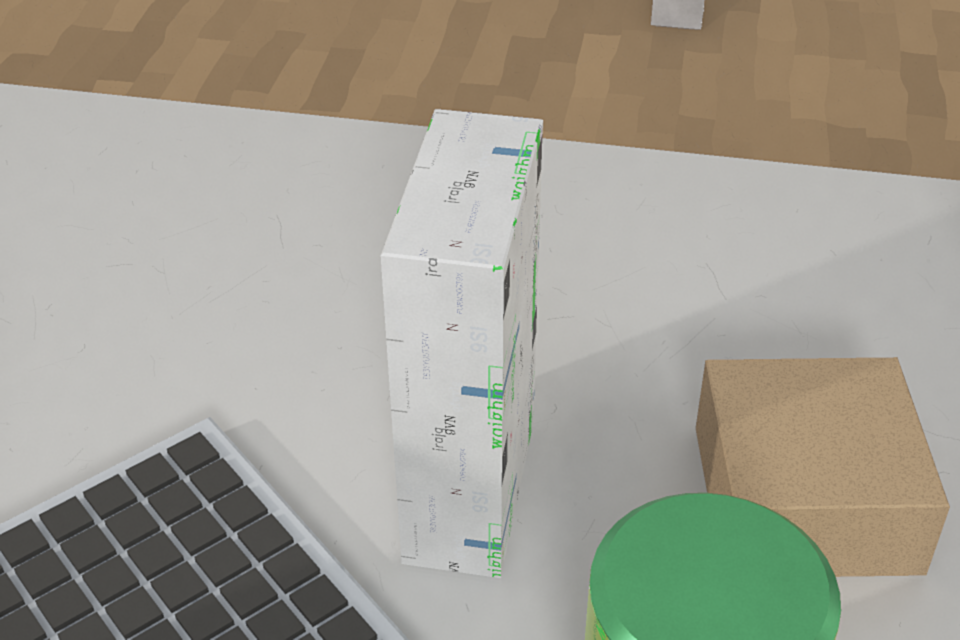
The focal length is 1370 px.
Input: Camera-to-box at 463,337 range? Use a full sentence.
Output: Seen from the camera, the box at 463,337 lies at a depth of 0.457 m.
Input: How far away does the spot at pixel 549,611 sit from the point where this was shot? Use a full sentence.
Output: The distance between the lens and the spot at pixel 549,611 is 0.529 m.
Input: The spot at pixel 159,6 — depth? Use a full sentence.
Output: The distance between the lens and the spot at pixel 159,6 is 2.257 m.
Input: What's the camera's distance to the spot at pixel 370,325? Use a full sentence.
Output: From the viewpoint of this photo, the spot at pixel 370,325 is 0.652 m away.
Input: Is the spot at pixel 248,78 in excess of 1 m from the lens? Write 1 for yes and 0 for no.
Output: 1
